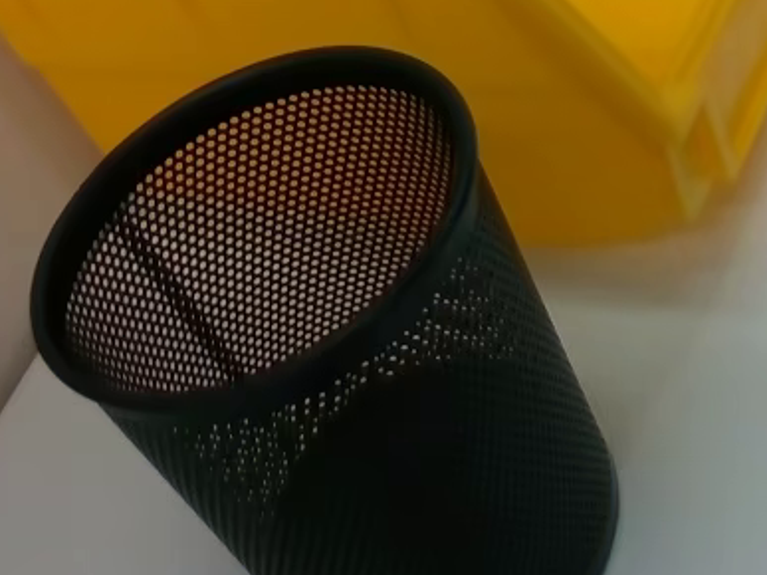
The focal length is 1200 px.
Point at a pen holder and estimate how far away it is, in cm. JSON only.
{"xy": [349, 383], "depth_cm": 18.3}
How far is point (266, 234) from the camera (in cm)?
25.4
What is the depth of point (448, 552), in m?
0.221
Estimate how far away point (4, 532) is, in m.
0.327
